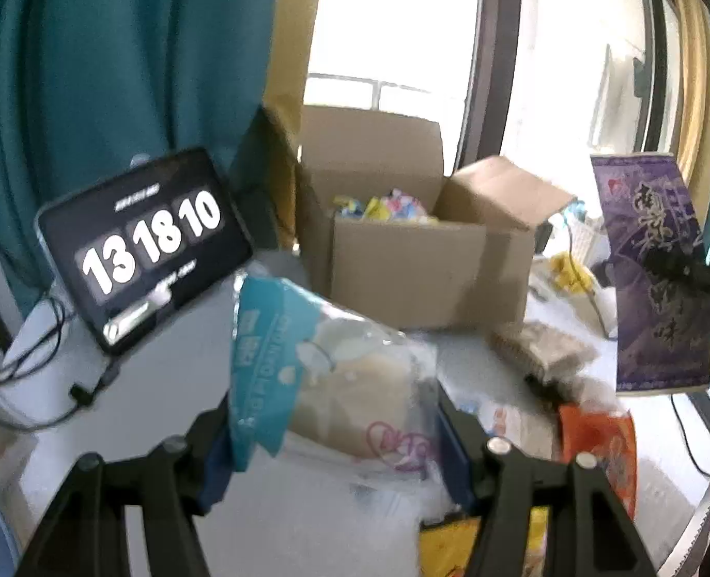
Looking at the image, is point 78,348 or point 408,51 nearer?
point 78,348

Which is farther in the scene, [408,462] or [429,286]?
[429,286]

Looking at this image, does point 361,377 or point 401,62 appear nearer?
point 361,377

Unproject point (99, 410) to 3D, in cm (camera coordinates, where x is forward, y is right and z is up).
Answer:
(20.0, -22.8, -10.8)

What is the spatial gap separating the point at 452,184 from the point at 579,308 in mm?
323

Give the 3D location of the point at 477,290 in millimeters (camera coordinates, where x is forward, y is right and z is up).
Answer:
(340, 139, -1)

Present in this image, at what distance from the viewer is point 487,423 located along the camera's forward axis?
0.240 meters

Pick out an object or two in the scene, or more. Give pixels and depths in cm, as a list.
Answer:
- open cardboard box (419,274): 31.2 cm
- light blue label (267,366): 8.7 cm

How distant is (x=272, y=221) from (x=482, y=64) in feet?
1.663

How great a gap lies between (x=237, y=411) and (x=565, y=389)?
318 millimetres

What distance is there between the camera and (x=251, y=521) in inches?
6.56

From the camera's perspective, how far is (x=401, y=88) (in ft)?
5.864

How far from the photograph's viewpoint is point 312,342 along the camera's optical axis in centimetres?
9.6

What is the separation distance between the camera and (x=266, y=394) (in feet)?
0.270

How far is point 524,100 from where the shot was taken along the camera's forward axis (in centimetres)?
177.7

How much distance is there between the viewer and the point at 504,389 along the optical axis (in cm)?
30.8

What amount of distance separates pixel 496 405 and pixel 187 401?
0.278 m

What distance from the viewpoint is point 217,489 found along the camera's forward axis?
6.6cm
